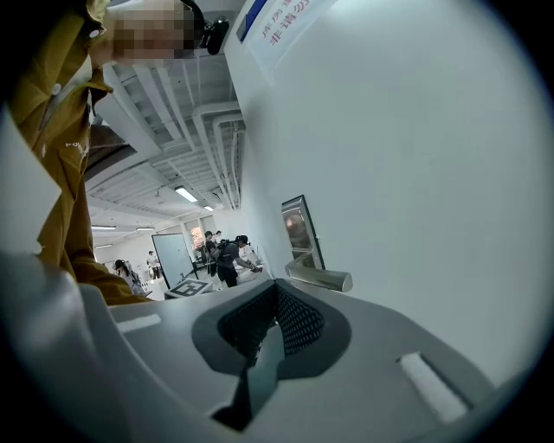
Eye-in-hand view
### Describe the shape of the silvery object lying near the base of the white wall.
It is a cylinder.

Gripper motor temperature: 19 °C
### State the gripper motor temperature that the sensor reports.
The gripper motor temperature is 19 °C.

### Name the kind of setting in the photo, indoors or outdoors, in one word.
Indoors

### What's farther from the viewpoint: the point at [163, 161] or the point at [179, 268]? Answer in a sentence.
My answer is the point at [179, 268].

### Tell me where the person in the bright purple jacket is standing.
The jacket of the person close to the camera is mustard yellow-brown, not purple, and they are on the left side of the photo.

